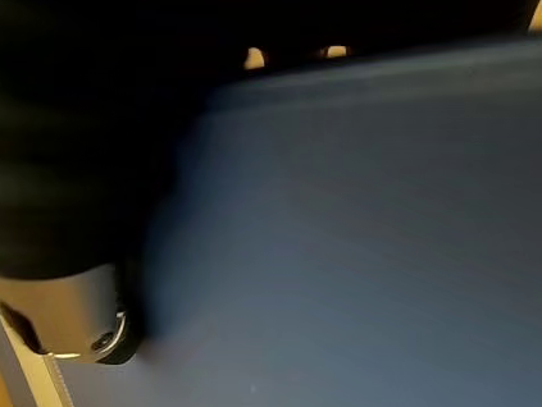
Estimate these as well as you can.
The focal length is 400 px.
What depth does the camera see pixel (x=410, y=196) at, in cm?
6.3
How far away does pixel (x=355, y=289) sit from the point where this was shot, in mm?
73
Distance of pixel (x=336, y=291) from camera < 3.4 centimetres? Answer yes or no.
No
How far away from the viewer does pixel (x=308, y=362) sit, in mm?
84
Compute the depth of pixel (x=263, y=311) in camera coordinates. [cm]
8.8
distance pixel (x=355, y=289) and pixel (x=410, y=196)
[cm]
2.1
